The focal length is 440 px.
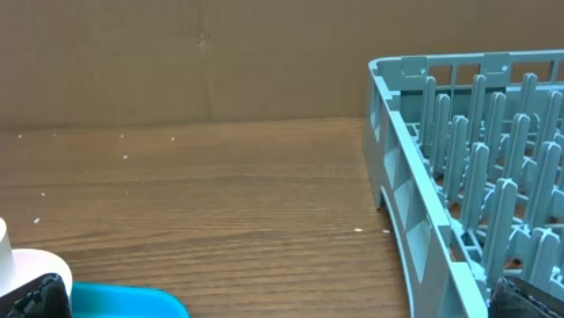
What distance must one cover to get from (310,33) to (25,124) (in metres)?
0.458

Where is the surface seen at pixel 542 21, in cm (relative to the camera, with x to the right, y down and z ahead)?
(34.4, -18.2, 57.1)

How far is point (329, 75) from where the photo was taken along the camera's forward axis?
2.024 feet

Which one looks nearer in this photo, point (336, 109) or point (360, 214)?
point (360, 214)

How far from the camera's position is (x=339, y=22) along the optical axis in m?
0.580

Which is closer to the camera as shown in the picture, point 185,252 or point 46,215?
point 185,252

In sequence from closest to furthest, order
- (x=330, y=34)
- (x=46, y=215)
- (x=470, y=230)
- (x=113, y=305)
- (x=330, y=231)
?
(x=113, y=305) < (x=470, y=230) < (x=330, y=231) < (x=46, y=215) < (x=330, y=34)

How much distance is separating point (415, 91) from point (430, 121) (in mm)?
52

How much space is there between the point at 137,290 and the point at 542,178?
32.5 cm

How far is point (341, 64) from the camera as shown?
0.608 metres

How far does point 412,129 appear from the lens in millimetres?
531

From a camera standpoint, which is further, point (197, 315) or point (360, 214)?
point (360, 214)

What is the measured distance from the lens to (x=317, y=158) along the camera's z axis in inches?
21.40

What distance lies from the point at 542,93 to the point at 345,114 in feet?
0.829

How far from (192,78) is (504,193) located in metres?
0.452

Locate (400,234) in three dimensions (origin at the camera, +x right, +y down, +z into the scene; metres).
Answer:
(0.091, 0.058, 0.343)

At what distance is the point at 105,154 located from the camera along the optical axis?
23.13 inches

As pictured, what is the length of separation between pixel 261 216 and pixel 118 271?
0.140 m

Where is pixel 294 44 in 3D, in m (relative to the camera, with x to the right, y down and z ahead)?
(0.017, -0.157, 0.597)

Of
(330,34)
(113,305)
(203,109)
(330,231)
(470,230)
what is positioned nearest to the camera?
(113,305)

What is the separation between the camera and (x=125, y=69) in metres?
0.622

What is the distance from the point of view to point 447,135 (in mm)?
485

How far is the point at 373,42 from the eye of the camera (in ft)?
1.943
